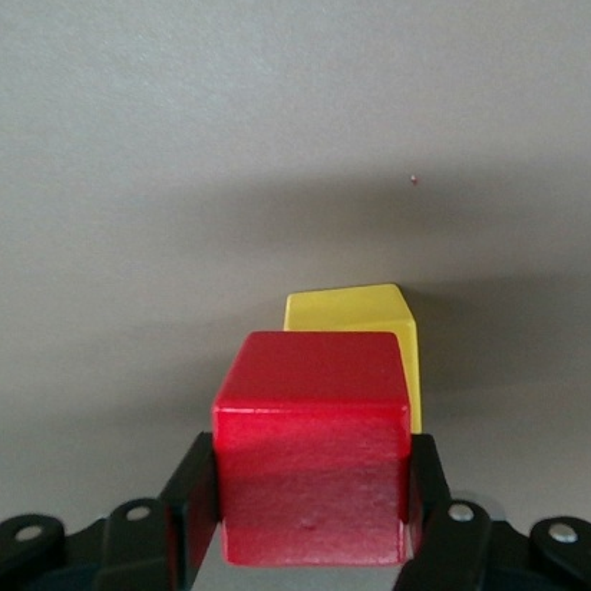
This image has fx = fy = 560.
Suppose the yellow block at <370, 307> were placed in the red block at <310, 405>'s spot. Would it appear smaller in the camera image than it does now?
no
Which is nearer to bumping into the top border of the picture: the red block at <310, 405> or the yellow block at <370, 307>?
the yellow block
